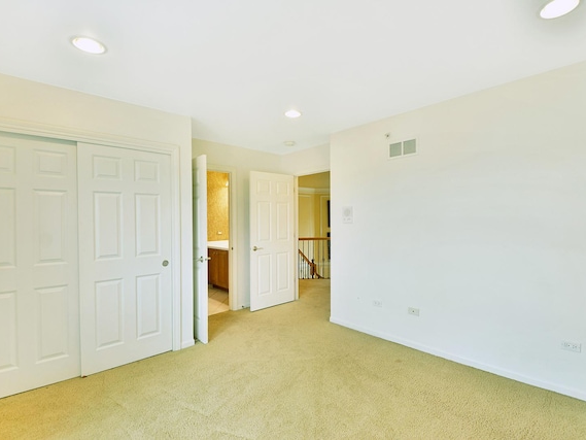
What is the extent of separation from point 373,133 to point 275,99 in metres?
1.28

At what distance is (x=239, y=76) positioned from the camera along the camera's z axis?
2.30 m

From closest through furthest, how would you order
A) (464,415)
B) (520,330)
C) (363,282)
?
(464,415) < (520,330) < (363,282)

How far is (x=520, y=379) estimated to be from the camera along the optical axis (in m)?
2.28

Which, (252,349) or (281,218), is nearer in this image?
(252,349)

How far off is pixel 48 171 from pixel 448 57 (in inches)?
131

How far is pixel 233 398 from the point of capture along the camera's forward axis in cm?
222

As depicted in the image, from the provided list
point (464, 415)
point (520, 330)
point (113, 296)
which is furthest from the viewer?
point (113, 296)

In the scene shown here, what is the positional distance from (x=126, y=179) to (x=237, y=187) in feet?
5.82

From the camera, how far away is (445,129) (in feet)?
8.89

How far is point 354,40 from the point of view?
5.91 ft

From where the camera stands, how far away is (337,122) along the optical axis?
3329 mm

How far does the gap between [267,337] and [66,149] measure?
108 inches

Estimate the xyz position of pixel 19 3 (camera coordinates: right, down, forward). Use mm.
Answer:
(-1448, -1148, 1578)

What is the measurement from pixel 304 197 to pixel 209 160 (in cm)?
521

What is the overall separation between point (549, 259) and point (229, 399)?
9.10ft

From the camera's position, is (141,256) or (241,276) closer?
(141,256)

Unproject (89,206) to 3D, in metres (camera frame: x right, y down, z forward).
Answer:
(-1.84, -0.12, 2.65)

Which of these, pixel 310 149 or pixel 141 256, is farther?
pixel 310 149

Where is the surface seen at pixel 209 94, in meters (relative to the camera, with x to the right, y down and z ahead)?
(-0.76, -1.15, 2.63)

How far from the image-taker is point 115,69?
7.27ft

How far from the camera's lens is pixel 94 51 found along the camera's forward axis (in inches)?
77.6

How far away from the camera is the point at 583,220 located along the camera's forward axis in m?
2.02
